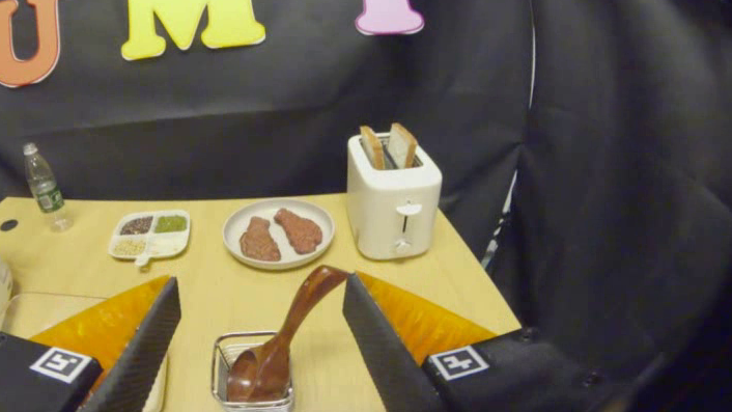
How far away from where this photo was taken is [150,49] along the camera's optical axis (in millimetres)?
568

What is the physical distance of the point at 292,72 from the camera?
687 millimetres

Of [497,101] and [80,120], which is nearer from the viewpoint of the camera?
[80,120]

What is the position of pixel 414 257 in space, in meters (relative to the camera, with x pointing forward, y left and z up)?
(0.574, -0.087, -0.102)

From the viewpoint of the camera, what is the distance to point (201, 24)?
0.582 meters

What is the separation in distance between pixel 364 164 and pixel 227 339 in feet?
1.166

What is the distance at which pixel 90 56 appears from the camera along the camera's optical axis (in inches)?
20.15

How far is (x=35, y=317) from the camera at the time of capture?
0.305 m

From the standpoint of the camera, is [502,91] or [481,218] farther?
[481,218]

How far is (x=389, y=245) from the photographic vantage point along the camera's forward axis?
1.777 feet

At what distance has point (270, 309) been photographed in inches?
17.81

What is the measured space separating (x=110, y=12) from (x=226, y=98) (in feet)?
1.297

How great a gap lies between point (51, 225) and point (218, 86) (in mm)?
540

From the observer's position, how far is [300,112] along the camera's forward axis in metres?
0.737

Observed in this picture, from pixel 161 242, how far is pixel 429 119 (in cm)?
70.6

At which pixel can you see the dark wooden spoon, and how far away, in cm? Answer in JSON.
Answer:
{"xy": [281, 336], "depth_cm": 28.9}

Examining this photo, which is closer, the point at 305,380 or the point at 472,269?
the point at 305,380

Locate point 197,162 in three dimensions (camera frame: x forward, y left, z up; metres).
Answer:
(0.723, 0.402, 0.113)
